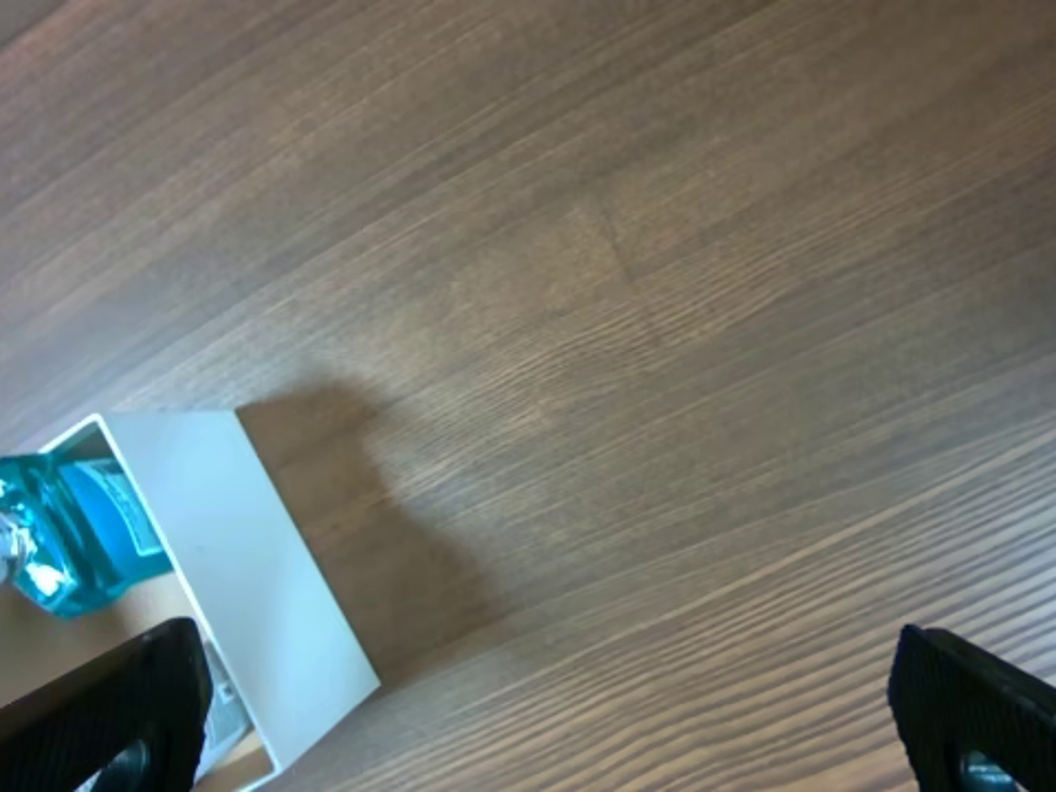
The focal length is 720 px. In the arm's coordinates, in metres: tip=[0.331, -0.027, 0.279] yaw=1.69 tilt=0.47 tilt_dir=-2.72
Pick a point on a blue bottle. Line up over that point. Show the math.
Blue bottle: pixel (53, 531)
Where the gripper would land: (654, 469)
Gap right in the image ≈ -0.250 m
Gap up in the image ≈ -0.020 m
Image right, in the arm's axes = (cos(yaw), sin(yaw)) = (cos(1.69), sin(1.69)) = (-0.119, 0.993)
Image up, in the arm's axes = (-sin(yaw), cos(yaw)) = (-0.993, -0.119)
Move = gap right × image right + gap up × image up = -0.250 × (-0.119, 0.993) + (-0.020) × (-0.993, -0.119) = (0.050, -0.246) m
New position = tip + move = (0.331, -0.027) + (0.050, -0.246) = (0.381, -0.273) m
Length of the move = √(0.050² + (-0.246)²) = 0.251 m
Lined up before the move (within 0.02 m)? 0.251 ≥ 0.02, so no
